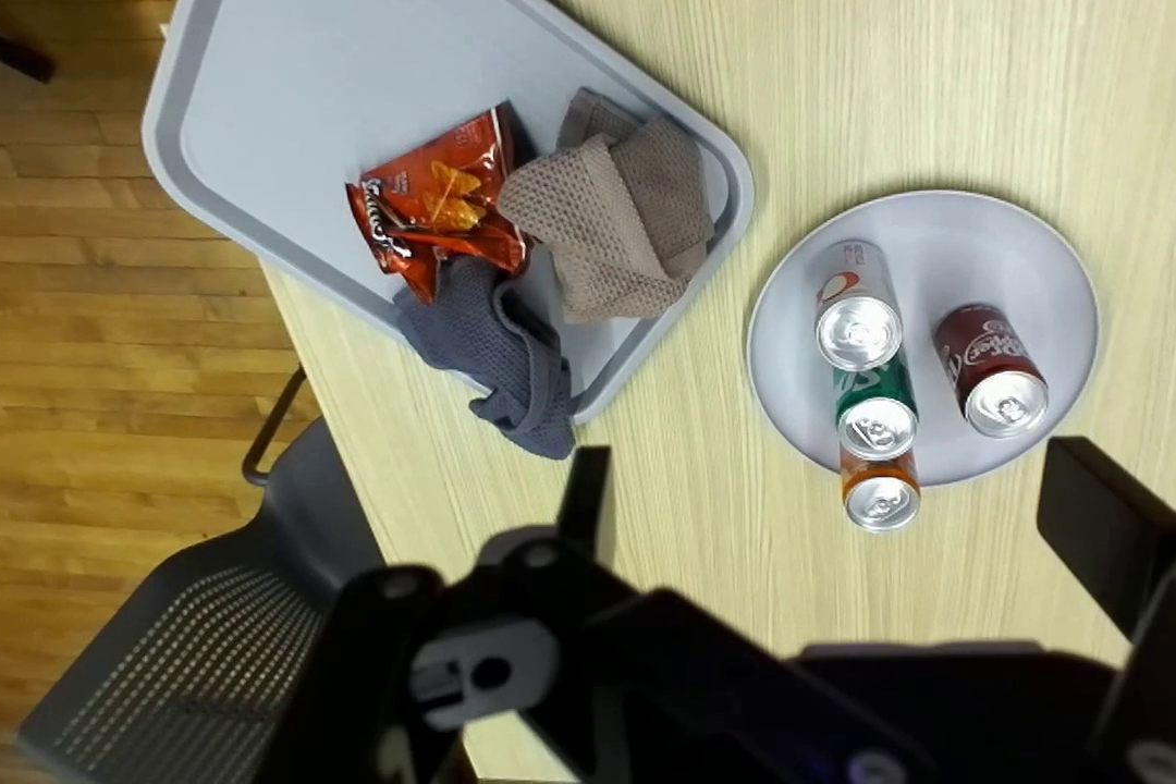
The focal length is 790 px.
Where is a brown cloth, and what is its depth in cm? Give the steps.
Pixel: (607, 199)
Endpoints: (559, 279), (681, 131)
Apparent size = √((681 − 559)² + (279 − 131)²) = 192 px
Physical size ≈ 13.1 cm
Depth = focal length × physical size ÷ apparent size = 790 × 13.1 ÷ 192 = 53.9 cm
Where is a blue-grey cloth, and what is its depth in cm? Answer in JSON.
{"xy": [476, 333], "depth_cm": 58.4}
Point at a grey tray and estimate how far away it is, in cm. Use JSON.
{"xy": [306, 85], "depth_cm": 58.4}
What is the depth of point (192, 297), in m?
1.576
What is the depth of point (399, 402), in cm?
72.9
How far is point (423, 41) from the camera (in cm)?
55.7
